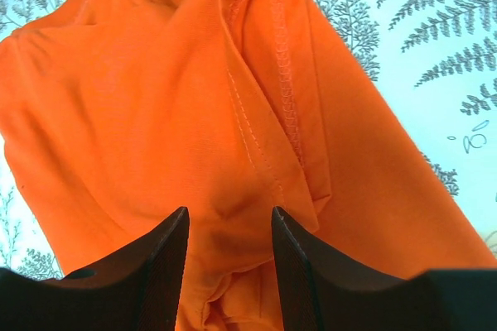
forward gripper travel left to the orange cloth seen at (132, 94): 7.6 centimeters
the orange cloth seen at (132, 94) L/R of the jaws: left
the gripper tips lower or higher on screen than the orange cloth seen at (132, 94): lower
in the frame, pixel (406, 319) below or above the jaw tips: below
